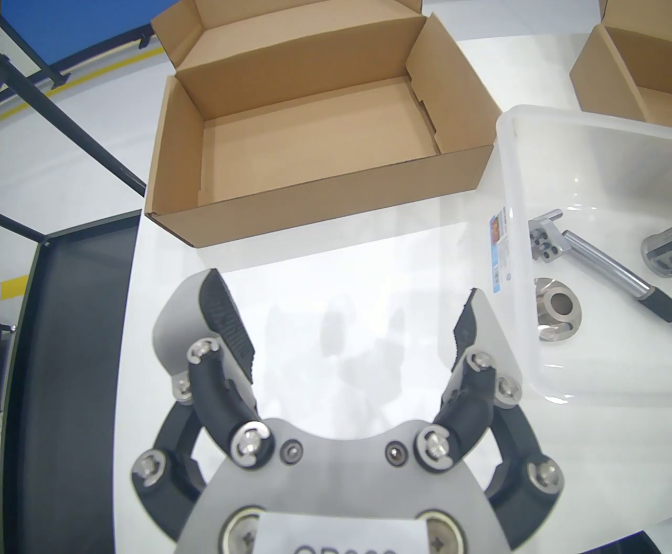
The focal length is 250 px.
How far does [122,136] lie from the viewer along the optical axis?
1.086 metres

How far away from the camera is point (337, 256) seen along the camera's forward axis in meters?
0.250

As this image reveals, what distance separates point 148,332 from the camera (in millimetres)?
248

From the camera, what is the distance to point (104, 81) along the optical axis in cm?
124.4

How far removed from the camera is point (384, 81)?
1.092 feet

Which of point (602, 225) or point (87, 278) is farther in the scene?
point (87, 278)

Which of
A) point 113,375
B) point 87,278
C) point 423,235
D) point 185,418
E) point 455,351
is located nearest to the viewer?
point 185,418

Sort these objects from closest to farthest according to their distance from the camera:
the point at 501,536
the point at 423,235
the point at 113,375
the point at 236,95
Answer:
the point at 501,536, the point at 423,235, the point at 236,95, the point at 113,375

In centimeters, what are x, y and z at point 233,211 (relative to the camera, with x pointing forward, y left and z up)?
(22.2, 8.6, 6.0)

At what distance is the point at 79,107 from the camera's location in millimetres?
1203

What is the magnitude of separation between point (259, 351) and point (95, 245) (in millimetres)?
571

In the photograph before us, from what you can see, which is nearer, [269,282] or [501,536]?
[501,536]

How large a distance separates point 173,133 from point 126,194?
985 mm

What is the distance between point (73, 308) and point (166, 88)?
0.499m

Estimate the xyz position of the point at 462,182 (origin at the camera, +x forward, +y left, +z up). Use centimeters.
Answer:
(24.2, -12.8, 9.5)

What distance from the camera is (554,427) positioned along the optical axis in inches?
7.21

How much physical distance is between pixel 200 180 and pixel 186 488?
313mm

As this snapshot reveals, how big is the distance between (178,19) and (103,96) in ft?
4.820

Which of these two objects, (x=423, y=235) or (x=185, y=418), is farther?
(x=423, y=235)

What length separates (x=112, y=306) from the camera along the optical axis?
1.585 feet

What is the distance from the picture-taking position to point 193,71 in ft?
0.928

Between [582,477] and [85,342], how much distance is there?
73.3 centimetres

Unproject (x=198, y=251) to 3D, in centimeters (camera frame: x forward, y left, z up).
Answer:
(26.9, 14.3, 3.0)
